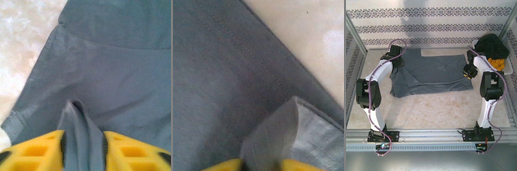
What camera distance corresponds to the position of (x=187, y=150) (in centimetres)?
14.7

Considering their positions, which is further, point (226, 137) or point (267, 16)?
point (226, 137)

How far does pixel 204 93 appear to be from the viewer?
132 millimetres

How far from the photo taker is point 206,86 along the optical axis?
0.131m

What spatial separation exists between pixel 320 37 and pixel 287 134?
0.055 metres

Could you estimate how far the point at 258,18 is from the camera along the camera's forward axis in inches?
4.55

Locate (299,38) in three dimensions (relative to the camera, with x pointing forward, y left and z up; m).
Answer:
(0.118, -0.022, 0.025)

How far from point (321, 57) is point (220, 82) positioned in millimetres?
60

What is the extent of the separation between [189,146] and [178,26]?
7.8 centimetres

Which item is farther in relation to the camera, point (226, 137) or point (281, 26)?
point (226, 137)

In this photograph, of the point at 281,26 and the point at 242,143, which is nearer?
the point at 281,26

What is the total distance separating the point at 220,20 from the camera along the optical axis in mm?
117

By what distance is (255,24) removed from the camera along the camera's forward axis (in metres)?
0.117

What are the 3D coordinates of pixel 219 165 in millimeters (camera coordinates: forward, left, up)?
(83, 15, -31)

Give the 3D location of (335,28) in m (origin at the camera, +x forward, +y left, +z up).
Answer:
(0.115, -0.041, 0.030)

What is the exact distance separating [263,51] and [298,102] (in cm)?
3.5

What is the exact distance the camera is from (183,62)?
127 mm

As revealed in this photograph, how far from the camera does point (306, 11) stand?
11.3 cm

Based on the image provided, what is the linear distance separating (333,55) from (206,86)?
0.248ft

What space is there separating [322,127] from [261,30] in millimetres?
65

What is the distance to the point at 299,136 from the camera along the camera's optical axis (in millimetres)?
125
